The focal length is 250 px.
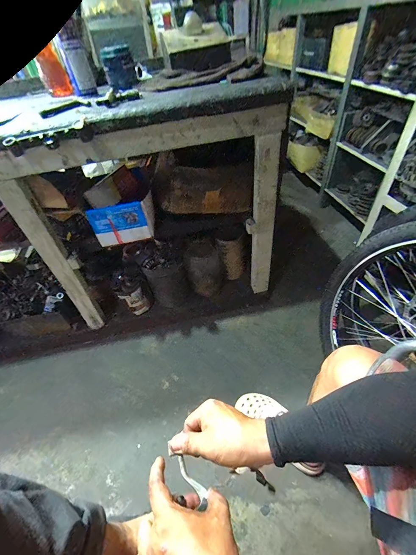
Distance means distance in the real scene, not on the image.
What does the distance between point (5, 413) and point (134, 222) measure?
90.2 cm

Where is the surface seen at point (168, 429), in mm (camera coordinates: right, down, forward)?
(-131, 508, 853)

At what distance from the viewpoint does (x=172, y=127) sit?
0.656 m

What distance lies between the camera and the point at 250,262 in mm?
1094

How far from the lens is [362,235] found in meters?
1.518

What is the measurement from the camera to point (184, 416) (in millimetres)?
892

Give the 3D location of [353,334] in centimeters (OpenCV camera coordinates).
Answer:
(48.3, 19.1, 84.9)

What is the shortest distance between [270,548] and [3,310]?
47.29 inches

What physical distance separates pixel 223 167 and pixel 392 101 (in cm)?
87.9

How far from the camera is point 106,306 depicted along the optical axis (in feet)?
3.650

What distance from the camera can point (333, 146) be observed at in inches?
60.05

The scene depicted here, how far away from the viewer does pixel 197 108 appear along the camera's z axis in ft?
2.070

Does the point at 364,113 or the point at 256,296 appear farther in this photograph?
the point at 364,113

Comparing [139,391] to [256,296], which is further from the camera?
[256,296]

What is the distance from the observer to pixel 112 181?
873mm

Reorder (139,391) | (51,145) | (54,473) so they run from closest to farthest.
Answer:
(51,145)
(54,473)
(139,391)

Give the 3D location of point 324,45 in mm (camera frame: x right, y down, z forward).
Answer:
(638, -1270, 1399)

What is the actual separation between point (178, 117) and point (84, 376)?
1046 mm

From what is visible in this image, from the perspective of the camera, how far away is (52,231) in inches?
31.51

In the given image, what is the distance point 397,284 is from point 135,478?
0.970m

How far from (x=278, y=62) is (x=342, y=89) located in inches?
30.59

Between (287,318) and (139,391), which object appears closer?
(139,391)

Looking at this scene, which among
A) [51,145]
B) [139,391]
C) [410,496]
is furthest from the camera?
[139,391]
